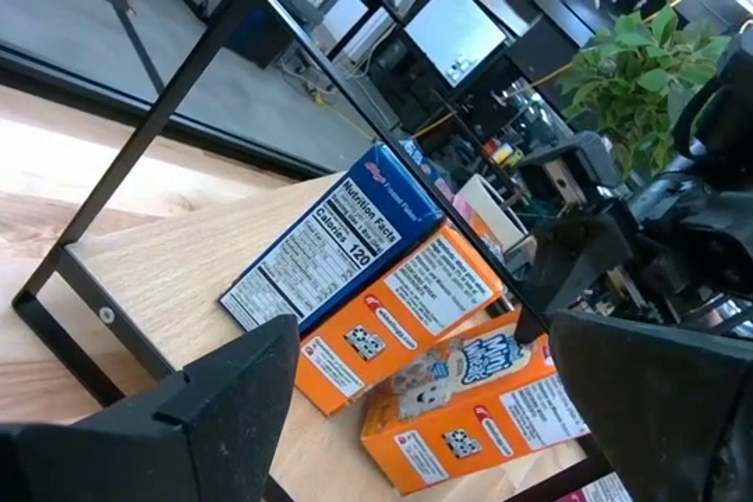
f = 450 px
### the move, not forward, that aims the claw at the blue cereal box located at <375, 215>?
It needs 1.3 cm to the left and 0.5 cm up.

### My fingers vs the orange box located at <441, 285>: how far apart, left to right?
For the orange box located at <441, 285>: 1.5 cm to the right.

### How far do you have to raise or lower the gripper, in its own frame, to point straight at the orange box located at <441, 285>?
The up/down move of the end effector in its own frame that lines it up with the orange box located at <441, 285> is 2.4 cm down.

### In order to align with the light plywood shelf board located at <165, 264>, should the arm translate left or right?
Left, judging by the image.

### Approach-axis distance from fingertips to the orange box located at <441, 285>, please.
8.1 cm.

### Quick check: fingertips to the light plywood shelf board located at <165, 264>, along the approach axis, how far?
Approximately 11.5 cm.

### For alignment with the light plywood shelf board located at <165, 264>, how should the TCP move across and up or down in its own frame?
In the gripper's own frame, pointing the fingers straight at the light plywood shelf board located at <165, 264> calls for a shift of 12.1 cm to the left and 2.8 cm down.

